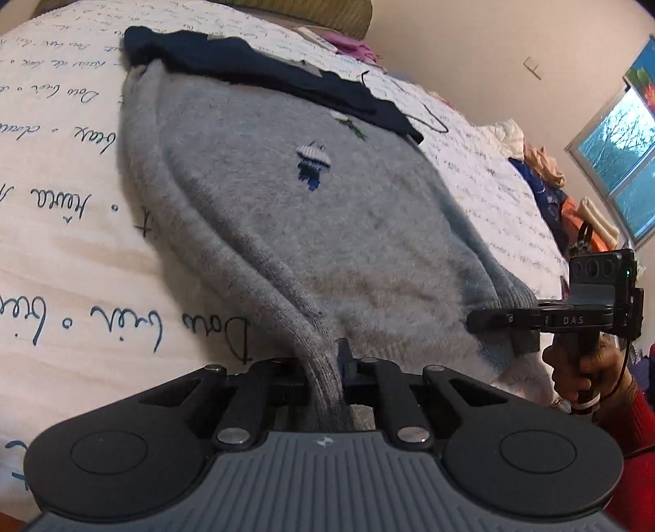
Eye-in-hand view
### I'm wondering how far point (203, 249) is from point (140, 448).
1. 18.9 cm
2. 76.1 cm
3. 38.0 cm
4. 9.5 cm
4.

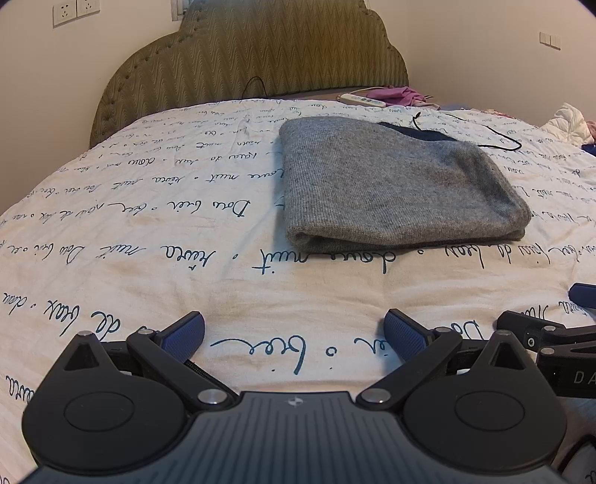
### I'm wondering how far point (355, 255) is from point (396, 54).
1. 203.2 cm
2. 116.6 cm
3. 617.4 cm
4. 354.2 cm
1.

